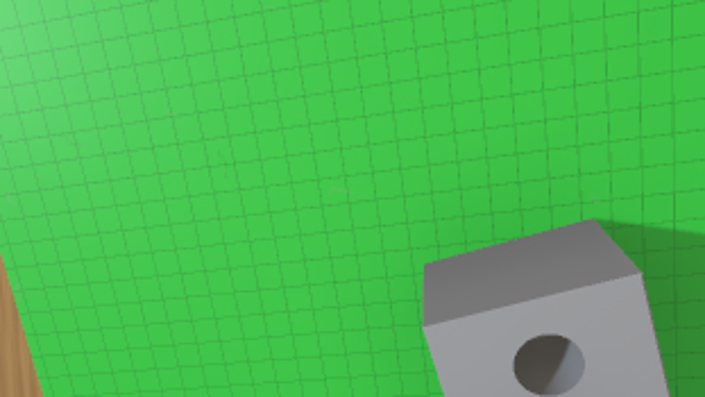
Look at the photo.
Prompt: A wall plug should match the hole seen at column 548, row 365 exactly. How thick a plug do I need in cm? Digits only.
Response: 1.6

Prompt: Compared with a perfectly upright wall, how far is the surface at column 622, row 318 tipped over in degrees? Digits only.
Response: 90

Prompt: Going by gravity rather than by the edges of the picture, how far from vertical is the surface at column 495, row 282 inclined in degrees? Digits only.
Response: 0

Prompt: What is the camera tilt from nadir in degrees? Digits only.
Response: 14

